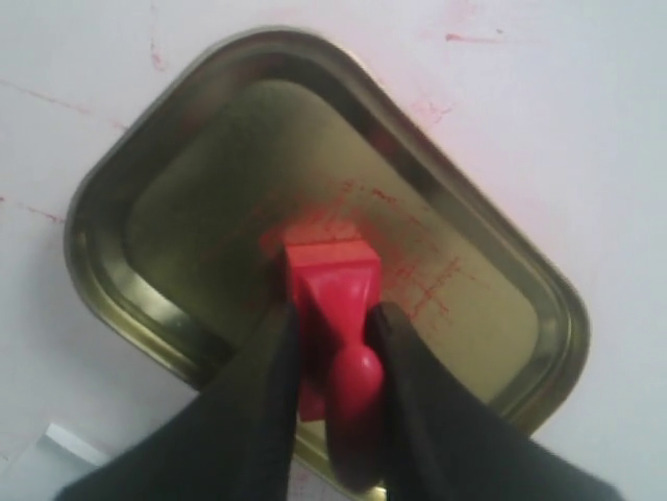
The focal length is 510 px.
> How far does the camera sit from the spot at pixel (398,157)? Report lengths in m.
0.14 m
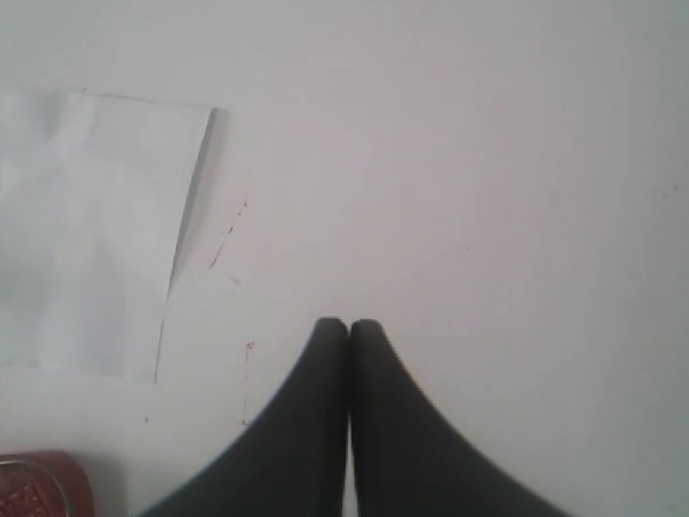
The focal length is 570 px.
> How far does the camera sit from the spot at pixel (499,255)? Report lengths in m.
0.30 m
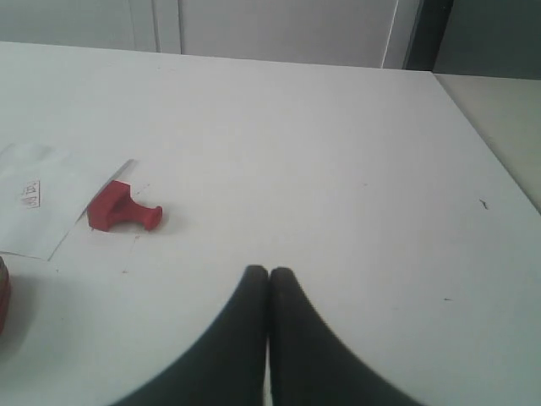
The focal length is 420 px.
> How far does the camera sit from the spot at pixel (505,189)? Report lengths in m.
0.44 m
